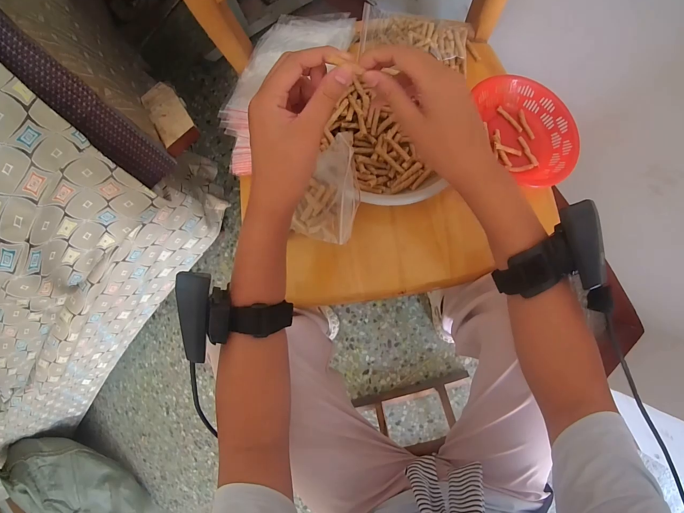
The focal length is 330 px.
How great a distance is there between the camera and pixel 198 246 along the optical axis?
0.77m

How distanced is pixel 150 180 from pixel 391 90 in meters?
0.42

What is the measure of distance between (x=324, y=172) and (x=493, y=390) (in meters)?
0.30

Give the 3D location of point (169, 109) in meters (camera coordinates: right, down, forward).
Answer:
(-0.293, -0.238, 0.450)

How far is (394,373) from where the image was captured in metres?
0.80

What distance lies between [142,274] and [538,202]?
78.5 cm

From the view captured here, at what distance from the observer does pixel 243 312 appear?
0.25 metres

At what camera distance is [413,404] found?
786 mm

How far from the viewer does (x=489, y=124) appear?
0.39 metres

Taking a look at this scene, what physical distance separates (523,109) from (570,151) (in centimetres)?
9.5

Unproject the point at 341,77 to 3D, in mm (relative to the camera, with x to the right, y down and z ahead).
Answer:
(-4, -131, 215)

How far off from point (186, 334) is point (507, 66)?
78.5 cm

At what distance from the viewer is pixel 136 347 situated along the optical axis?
0.94m

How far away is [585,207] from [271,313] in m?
0.27

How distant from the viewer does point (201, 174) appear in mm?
759

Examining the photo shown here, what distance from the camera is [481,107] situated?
1.248 feet

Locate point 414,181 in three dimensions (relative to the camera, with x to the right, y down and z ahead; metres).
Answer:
(0.086, -0.091, 0.382)

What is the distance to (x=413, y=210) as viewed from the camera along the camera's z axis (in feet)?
1.31
